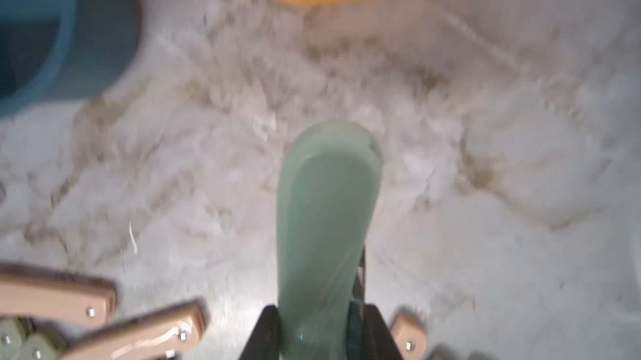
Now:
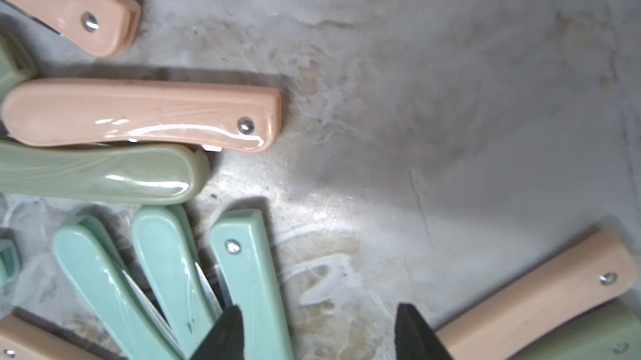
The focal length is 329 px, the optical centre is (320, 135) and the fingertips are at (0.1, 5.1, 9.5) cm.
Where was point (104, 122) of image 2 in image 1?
out of view
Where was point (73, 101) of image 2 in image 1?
[89, 356]
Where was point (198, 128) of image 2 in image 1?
[158, 345]
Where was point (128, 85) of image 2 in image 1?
[116, 336]
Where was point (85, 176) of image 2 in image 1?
out of view
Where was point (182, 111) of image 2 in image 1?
[147, 339]
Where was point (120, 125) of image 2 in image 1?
out of view
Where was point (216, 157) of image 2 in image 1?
[175, 358]
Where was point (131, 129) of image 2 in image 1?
out of view
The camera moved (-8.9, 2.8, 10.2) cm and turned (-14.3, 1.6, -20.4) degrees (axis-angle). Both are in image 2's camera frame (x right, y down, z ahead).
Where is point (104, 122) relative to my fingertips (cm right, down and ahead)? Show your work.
Match in image 1: out of view, so can't triangulate
Estimated depth ≈ 11.3 cm
Right of the camera = (x - centre x) × depth / focal length = (104 - 320) × 11.3 / 329 = -7.4 cm
Down from the camera = (y - centre y) × depth / focal length = (122 - 135) × 11.3 / 329 = -0.4 cm
From the fingertips = (right, down, depth) - fingertips = (-7.4, -0.4, 11.3) - (0.1, 5.1, 9.5) = (-7.5, -5.5, 1.8) cm
If I closed now, would that point be between the fingertips? no
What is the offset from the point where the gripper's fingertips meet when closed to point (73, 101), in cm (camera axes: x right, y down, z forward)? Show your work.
Match in image 1: (89, 356)
Lens distortion: small, but non-square pixels can throw off triangulation
Estimated depth ≈ 11.2 cm
Right of the camera = (x - centre x) × depth / focal length = (73 - 320) × 11.2 / 329 = -8.4 cm
Down from the camera = (y - centre y) × depth / focal length = (101 - 135) × 11.2 / 329 = -1.2 cm
From the fingertips = (right, down, depth) - fingertips = (-8.4, -1.2, 11.2) - (0.1, 5.1, 9.5) = (-8.5, -6.3, 1.7) cm
If I closed now, would that point be between the fingertips? no
